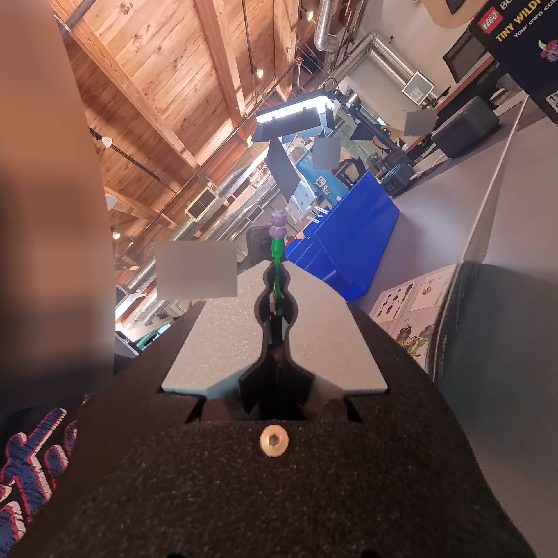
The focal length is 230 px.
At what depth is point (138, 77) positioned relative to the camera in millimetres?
2675

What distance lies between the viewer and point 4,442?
19.5 cm

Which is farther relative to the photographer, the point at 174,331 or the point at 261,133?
the point at 261,133

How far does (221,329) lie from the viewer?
0.08 m

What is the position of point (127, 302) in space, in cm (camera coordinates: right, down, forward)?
(-313.0, 49.6, 484.4)

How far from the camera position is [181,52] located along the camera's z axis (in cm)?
283.9

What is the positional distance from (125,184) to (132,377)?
4607 millimetres

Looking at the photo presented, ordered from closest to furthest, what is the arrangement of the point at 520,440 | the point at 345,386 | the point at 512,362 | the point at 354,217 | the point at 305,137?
1. the point at 345,386
2. the point at 520,440
3. the point at 512,362
4. the point at 354,217
5. the point at 305,137

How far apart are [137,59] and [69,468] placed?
148.11 inches

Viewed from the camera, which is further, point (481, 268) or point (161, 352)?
point (481, 268)

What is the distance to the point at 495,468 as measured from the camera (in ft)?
0.28

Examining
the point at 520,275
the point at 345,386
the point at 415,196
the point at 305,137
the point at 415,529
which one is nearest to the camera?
the point at 415,529

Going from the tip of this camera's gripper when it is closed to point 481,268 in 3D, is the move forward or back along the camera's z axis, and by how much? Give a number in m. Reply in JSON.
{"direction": "forward", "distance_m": 0.024}

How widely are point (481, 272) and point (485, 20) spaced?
0.24 metres

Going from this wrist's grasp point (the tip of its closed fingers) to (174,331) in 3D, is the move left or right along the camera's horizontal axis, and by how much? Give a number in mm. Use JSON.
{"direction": "left", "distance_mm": 35}

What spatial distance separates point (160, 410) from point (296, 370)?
0.122ft

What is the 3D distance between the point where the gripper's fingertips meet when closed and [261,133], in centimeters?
96.8

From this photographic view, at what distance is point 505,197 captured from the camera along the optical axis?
8.33 inches

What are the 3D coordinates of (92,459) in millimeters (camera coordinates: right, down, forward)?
(-40, 39, 50)

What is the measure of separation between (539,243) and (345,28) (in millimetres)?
5712

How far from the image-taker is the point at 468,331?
0.14 m

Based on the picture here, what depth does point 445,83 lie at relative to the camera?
163.40 inches

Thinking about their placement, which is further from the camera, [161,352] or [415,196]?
[415,196]

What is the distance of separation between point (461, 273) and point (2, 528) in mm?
306

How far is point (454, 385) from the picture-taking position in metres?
0.12

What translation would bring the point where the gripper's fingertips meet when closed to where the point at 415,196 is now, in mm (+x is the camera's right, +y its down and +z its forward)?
(272, -155, 319)

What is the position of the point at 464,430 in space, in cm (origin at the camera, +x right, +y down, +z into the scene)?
(8.2, 6.7, 10.3)
